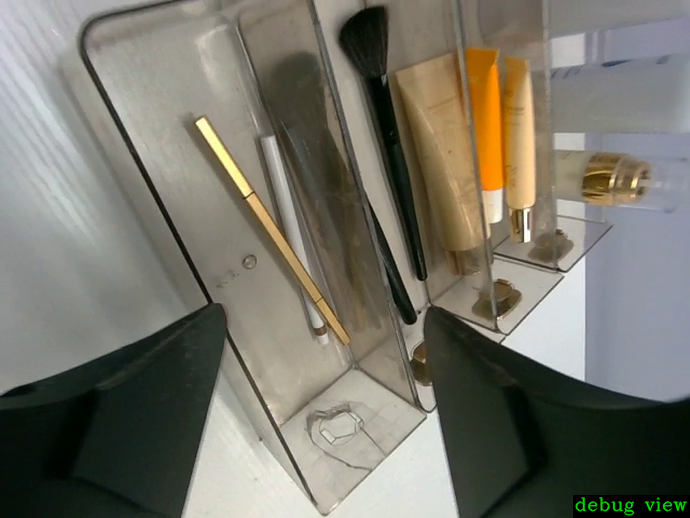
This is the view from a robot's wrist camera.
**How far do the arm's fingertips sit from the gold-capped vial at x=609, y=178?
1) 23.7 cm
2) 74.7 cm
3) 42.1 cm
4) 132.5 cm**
1)

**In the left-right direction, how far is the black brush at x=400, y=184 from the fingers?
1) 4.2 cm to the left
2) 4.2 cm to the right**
2)

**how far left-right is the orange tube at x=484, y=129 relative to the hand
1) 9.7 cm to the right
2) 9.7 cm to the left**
1)

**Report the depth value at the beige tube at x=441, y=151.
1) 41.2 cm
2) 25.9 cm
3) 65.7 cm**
2)

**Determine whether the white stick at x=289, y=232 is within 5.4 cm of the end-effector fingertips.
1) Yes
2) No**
2)

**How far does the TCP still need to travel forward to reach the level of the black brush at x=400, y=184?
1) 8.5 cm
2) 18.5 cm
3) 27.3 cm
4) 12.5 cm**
4)

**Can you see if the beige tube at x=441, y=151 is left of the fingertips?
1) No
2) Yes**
1)

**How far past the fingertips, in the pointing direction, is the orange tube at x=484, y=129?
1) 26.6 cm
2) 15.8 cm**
2)

